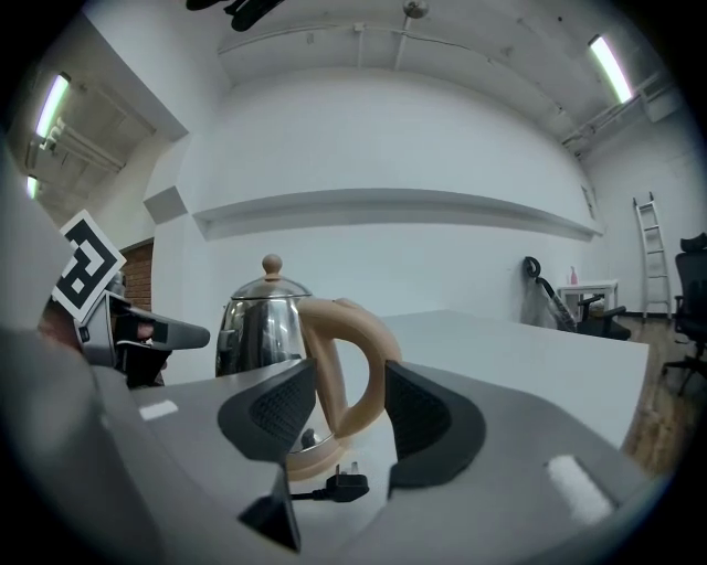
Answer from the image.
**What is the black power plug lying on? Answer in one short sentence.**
The black plug is lying on the white table.

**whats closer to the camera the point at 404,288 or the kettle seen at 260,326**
The kettle seen at 260,326, it seems.

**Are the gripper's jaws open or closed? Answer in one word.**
Open

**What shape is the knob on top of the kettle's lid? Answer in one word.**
Round

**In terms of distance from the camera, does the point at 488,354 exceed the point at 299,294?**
Yes.

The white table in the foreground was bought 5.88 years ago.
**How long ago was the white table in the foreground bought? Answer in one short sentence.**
The white table was bought 5.88 years ago.

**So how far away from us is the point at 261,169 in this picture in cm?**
Roughly 85cm from the viewpoint.

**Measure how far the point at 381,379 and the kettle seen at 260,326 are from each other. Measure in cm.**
12cm

